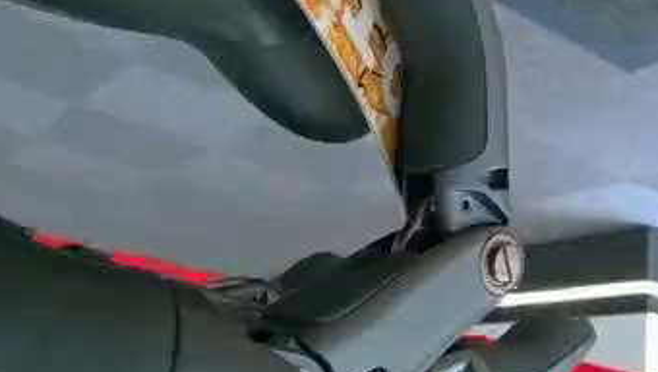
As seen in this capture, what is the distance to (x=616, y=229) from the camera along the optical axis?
124.95 inches

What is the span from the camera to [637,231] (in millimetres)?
3100

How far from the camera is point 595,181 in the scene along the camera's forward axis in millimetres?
2705

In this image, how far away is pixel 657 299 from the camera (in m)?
3.009

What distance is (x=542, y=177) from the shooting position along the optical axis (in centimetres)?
275.9
